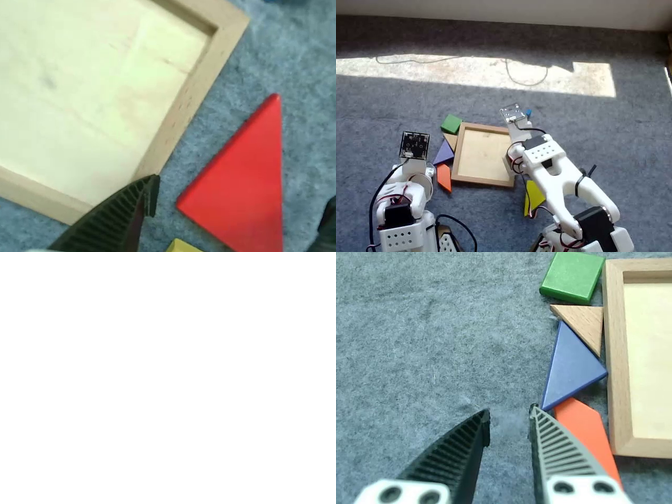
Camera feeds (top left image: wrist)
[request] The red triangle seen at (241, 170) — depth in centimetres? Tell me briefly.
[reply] The red triangle seen at (241, 170) sits about 11.0 cm away.
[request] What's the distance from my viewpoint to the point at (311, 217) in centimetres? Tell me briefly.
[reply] 11.9 cm.
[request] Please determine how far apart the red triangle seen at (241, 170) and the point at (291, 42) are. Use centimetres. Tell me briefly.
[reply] Roughly 5.4 cm in a straight line.
